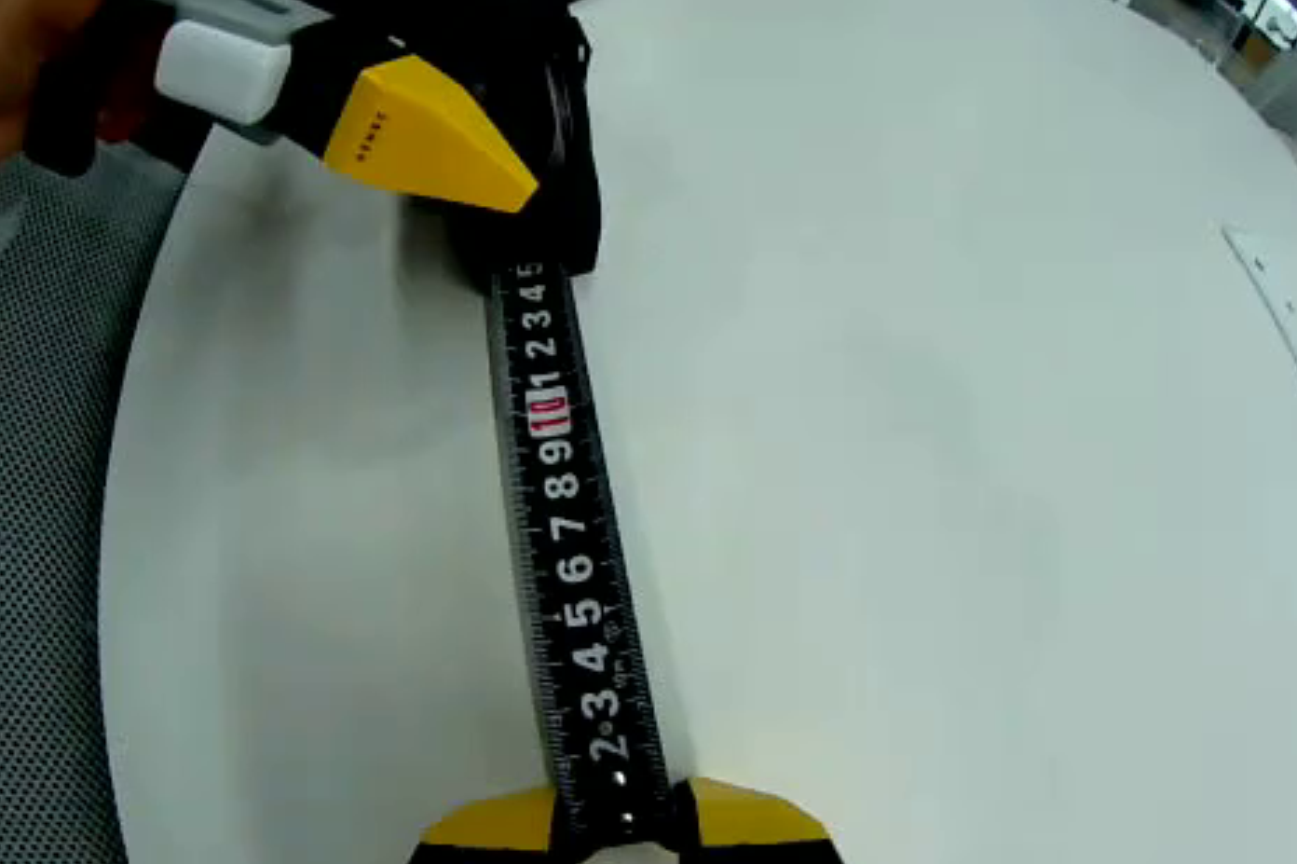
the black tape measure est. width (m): 0.023
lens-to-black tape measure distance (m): 0.119
